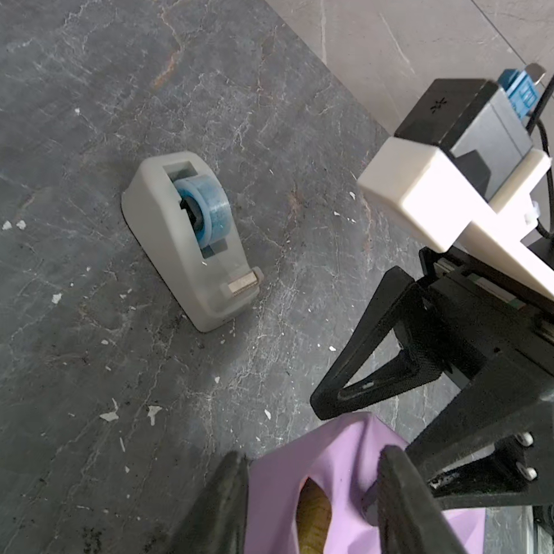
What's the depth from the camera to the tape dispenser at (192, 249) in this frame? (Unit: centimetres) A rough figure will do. Around 26 cm
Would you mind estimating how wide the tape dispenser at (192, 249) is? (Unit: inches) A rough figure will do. Around 3 in
